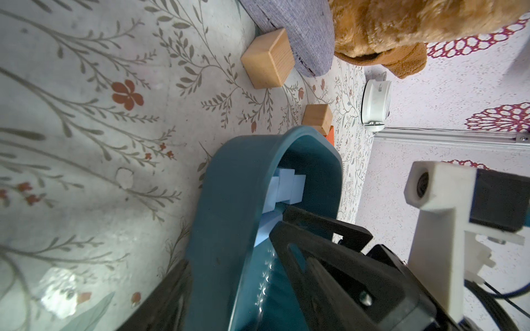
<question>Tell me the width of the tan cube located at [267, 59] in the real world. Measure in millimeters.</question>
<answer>The tan cube located at [267, 59]: about 42 mm.</answer>
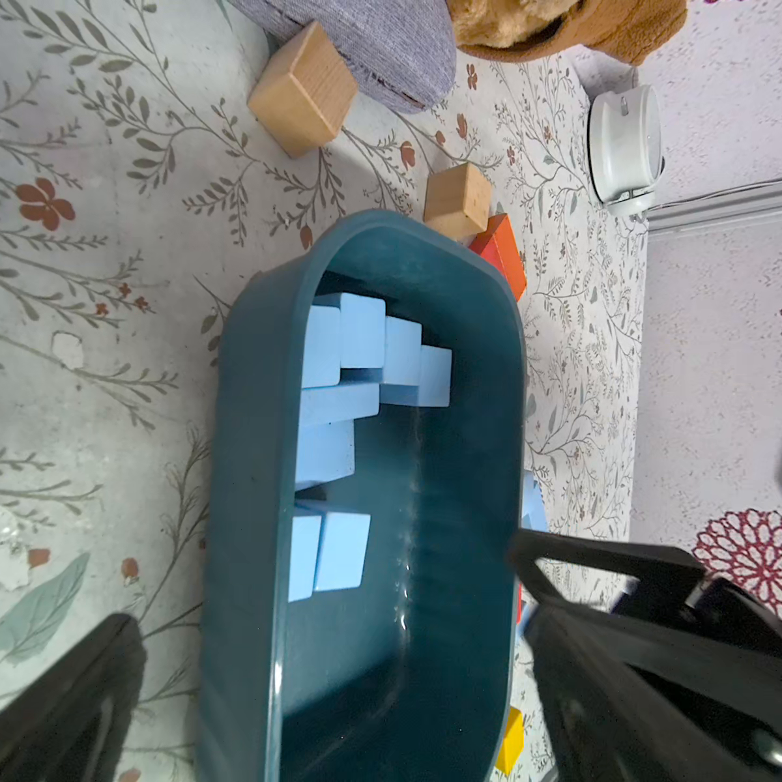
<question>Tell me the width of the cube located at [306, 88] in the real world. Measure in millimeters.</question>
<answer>The cube located at [306, 88]: about 41 mm.</answer>
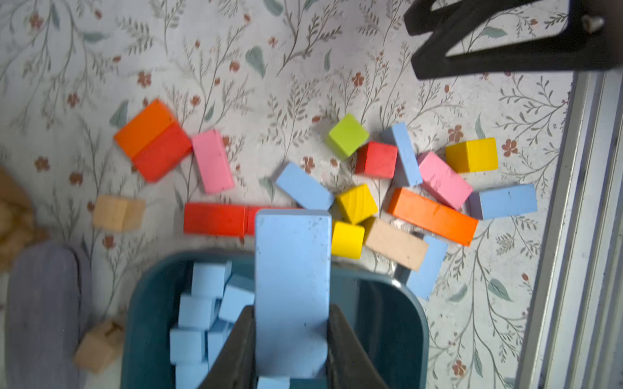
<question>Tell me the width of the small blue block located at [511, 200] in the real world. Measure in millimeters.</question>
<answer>The small blue block located at [511, 200]: about 29 mm.</answer>
